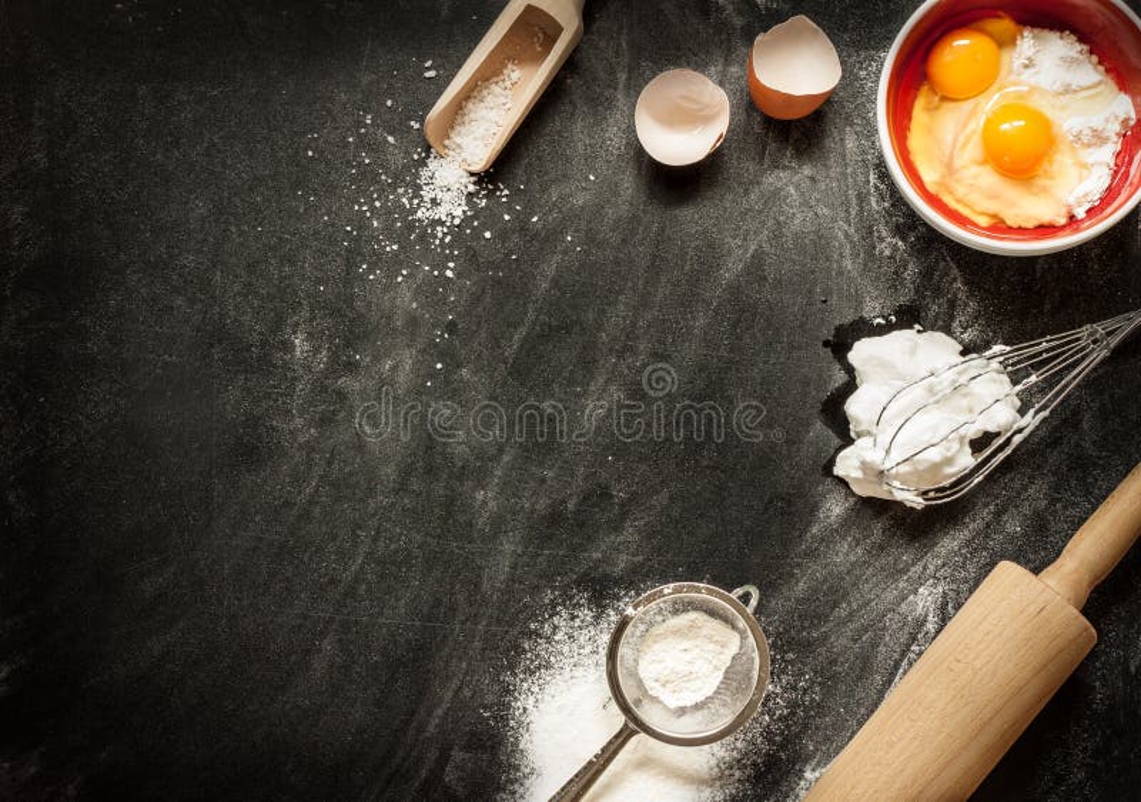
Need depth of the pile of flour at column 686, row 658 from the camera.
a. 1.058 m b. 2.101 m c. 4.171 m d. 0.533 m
d.
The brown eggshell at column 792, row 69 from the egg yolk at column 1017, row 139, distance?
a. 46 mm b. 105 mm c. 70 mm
b.
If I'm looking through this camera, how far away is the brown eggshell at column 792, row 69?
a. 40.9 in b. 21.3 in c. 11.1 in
b.
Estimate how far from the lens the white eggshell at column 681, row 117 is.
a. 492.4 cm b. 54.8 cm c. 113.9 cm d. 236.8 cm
b.
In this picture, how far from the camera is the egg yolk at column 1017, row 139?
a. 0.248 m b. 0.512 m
b.
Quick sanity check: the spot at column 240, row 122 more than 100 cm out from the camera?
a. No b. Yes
a.
